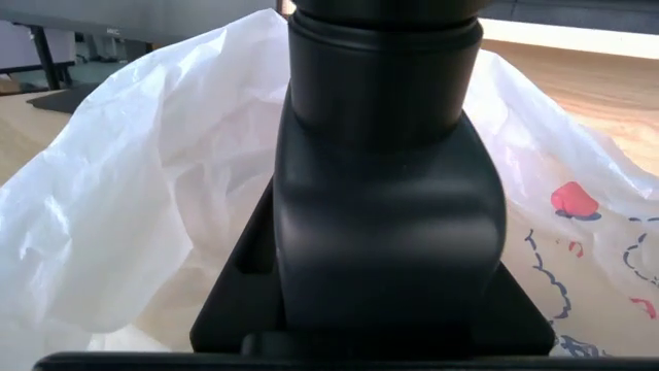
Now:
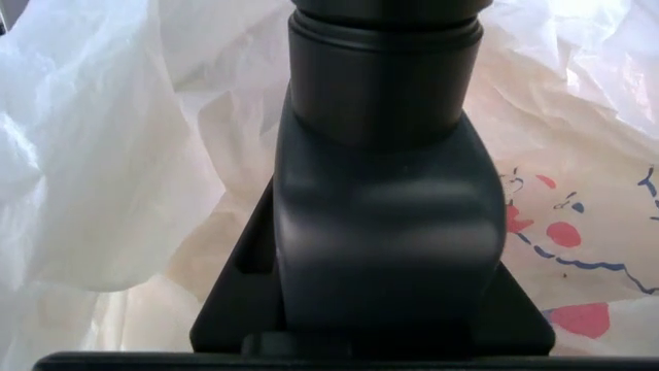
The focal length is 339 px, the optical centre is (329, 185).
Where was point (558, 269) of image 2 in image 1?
hidden
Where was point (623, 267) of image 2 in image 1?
hidden
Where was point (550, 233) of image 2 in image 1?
hidden
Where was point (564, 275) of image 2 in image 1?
hidden
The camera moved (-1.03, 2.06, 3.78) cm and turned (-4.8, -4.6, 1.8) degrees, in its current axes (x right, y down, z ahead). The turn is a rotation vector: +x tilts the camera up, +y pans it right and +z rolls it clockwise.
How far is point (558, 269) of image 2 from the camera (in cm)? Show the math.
In image 1: hidden, so can't triangulate
Depth ≈ 18.1 cm
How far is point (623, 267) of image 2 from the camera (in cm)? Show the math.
In image 1: hidden, so can't triangulate
Depth ≈ 17.8 cm
